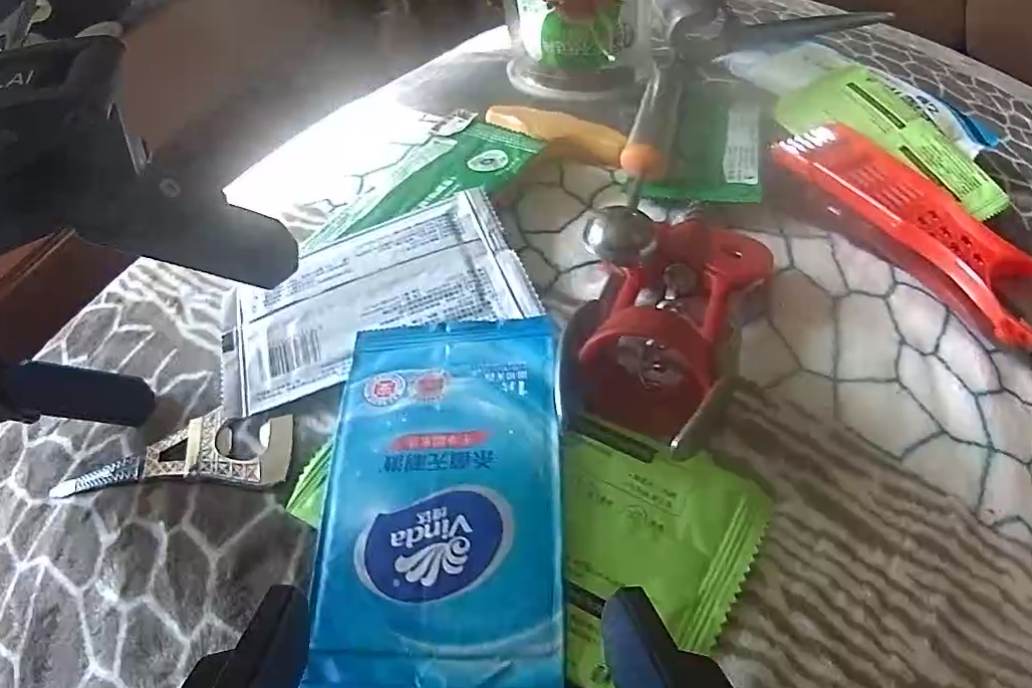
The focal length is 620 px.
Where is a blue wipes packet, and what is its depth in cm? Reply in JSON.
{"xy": [438, 574], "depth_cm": 14.9}
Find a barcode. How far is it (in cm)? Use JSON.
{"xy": [298, 352], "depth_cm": 20.7}
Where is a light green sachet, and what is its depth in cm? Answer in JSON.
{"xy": [856, 97], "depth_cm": 23.2}
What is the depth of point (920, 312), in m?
0.176
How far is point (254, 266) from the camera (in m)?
0.134
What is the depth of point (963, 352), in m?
0.162
